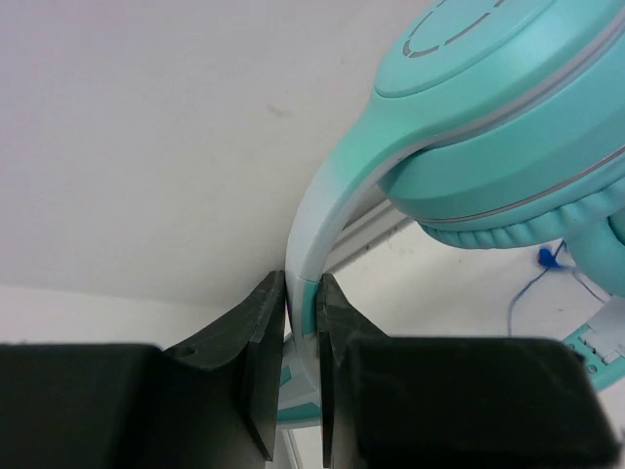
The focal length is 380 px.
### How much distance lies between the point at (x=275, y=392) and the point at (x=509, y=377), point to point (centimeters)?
About 9.3cm, straight-line.

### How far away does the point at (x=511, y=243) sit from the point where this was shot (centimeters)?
Looks like 10.4cm.

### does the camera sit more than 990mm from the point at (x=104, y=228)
No.

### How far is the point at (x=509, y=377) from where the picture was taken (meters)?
It's 0.032m away.

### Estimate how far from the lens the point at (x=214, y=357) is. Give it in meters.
About 0.071m from the camera.

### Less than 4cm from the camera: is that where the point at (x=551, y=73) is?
No.

